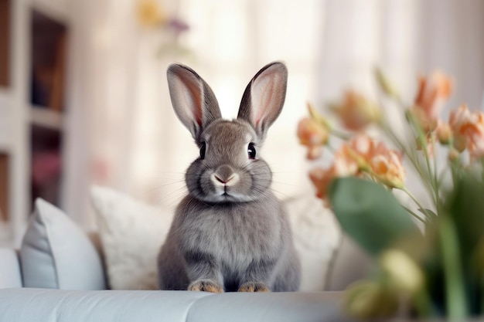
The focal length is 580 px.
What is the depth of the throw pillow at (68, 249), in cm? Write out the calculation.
Endpoints: (40, 198), (40, 287)
Physical size ≈ 18.8 cm
Size in pixels = 287 - 198 = 89 px
Distance from the camera = focal length · physical size / size in pixels = 580 · 18.8 / 89 = 122.5 cm
